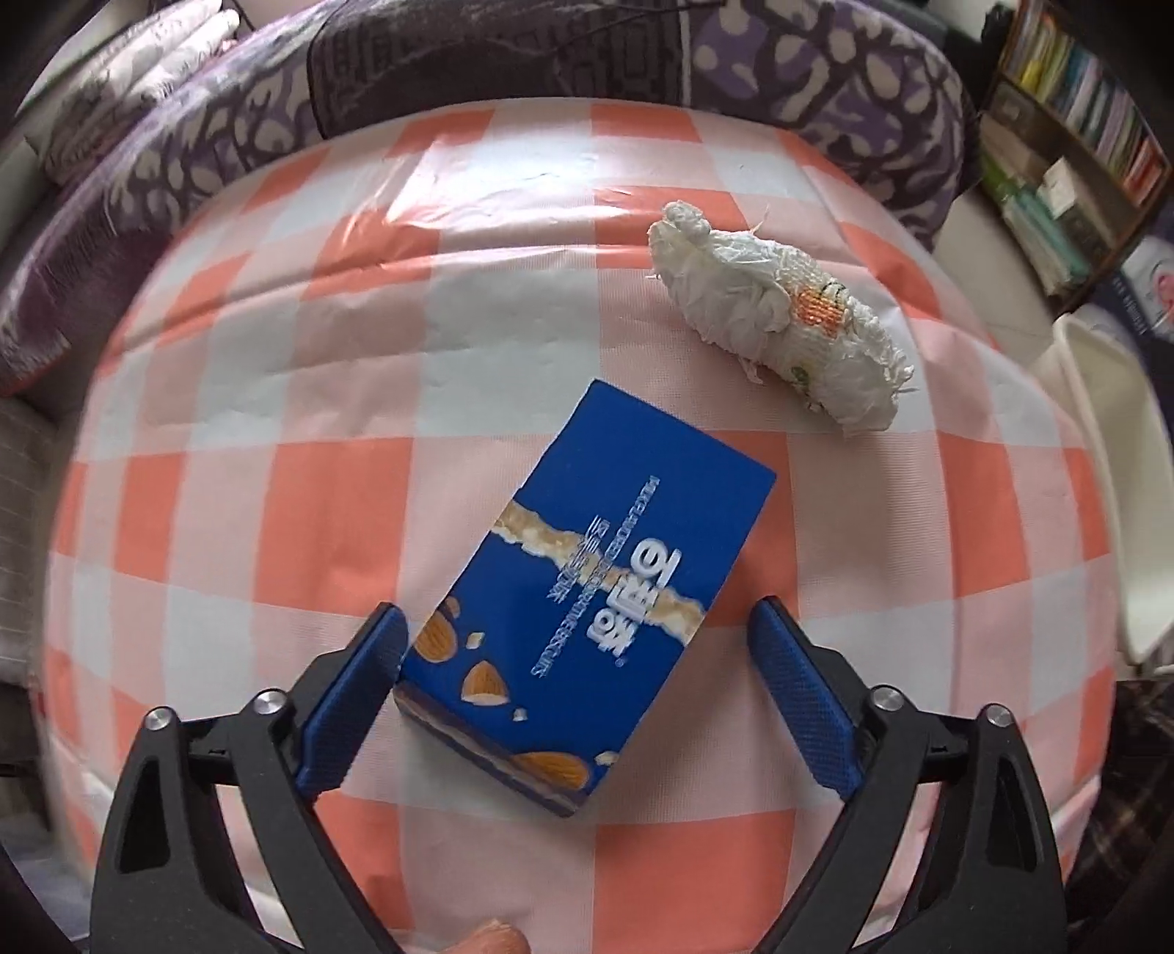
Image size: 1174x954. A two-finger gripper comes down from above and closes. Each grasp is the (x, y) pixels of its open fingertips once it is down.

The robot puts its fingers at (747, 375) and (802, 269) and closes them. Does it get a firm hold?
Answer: Yes

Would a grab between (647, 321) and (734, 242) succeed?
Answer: Yes

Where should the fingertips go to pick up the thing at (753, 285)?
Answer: [[634, 338], [792, 243]]

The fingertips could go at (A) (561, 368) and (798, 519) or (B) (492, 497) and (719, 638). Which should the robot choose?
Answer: B

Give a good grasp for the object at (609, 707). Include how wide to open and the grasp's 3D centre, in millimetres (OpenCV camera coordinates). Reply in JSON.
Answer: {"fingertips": [[457, 529], [707, 679]], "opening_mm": 76, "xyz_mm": [0, 30, 111]}

